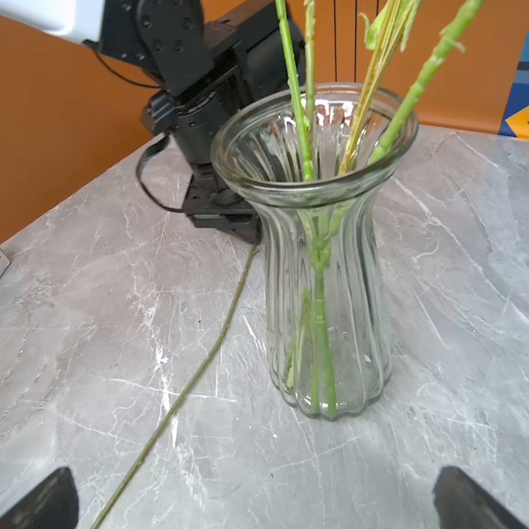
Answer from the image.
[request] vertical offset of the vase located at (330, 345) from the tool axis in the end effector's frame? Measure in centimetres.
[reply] down: 5.5 centimetres
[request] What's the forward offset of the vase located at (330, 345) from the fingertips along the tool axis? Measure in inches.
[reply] 5.1 inches
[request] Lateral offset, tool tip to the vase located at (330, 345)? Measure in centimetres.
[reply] right: 5.1 centimetres
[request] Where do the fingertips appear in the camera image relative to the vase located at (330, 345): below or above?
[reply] below
